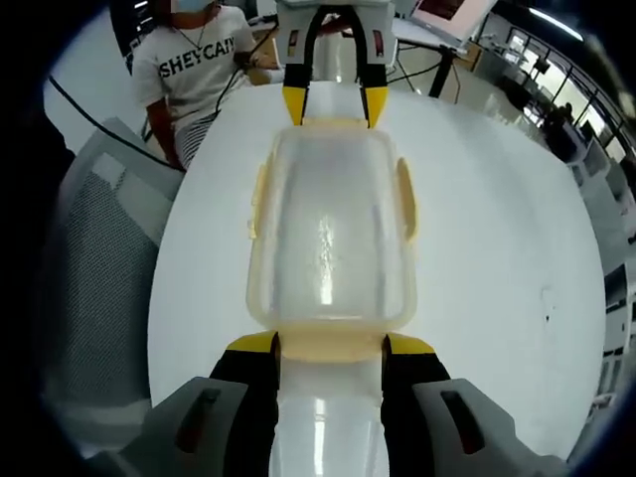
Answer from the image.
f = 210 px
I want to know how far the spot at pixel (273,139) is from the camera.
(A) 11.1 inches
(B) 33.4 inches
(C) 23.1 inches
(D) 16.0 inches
A
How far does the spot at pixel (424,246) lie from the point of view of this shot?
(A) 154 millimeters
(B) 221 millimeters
B
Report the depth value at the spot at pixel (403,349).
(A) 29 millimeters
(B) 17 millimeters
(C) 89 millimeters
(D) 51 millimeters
C
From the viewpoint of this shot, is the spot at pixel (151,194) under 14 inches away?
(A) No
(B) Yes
B
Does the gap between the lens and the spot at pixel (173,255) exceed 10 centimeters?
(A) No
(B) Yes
B
